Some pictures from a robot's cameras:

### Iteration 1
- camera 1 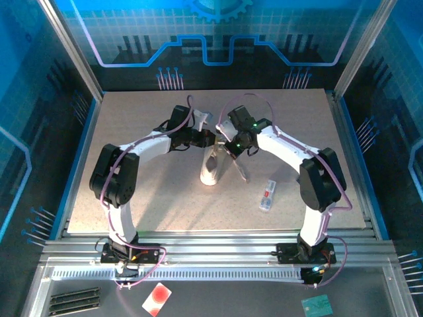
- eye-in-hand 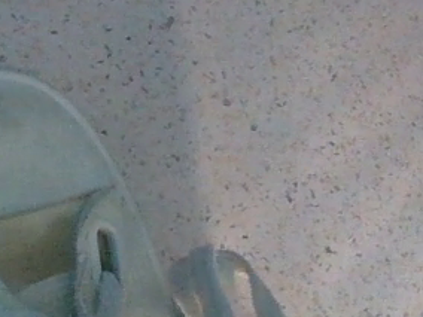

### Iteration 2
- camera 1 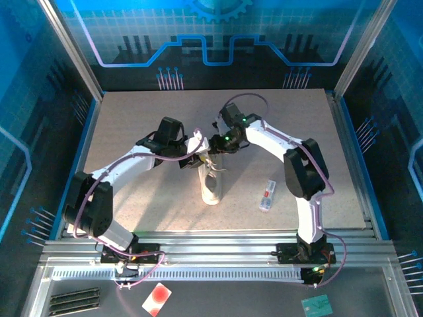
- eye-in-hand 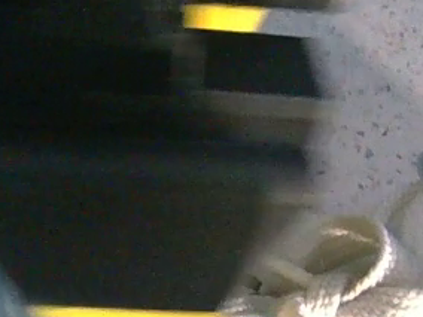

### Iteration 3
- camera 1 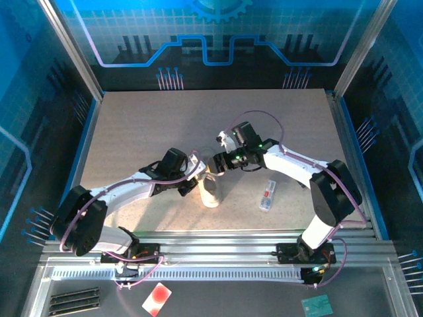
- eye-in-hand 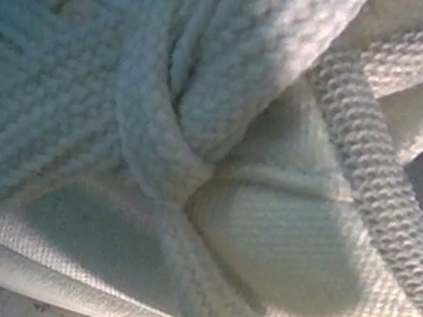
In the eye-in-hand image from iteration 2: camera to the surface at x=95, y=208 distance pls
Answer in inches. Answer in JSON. {"result_in": 3.3}
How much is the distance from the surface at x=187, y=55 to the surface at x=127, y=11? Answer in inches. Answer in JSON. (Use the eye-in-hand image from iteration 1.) {"result_in": 1.3}
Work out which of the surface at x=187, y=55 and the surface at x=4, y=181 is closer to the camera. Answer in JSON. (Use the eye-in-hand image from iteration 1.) {"result": "surface at x=4, y=181"}
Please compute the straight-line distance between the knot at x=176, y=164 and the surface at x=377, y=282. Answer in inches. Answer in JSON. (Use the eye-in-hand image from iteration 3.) {"result_in": 1.0}
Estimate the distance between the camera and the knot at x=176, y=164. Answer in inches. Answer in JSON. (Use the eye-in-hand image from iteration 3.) {"result_in": 2.6}
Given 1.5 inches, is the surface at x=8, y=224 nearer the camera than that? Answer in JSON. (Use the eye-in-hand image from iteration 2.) {"result": false}
